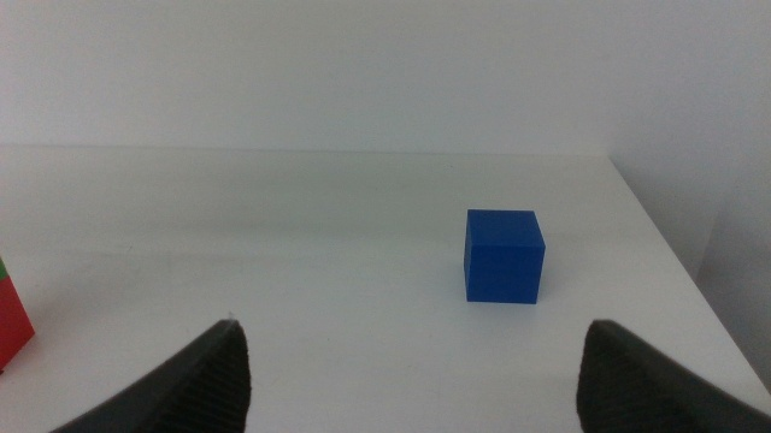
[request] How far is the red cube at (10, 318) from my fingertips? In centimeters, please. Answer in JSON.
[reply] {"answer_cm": 32.8}
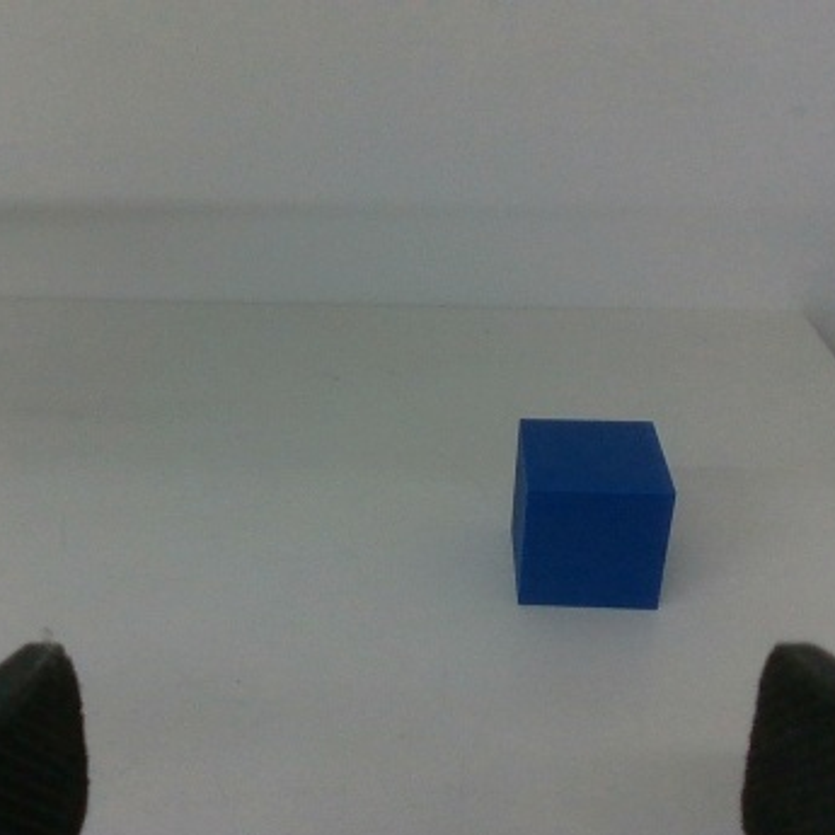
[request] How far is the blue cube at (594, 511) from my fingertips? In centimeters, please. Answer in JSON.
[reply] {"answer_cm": 25.9}
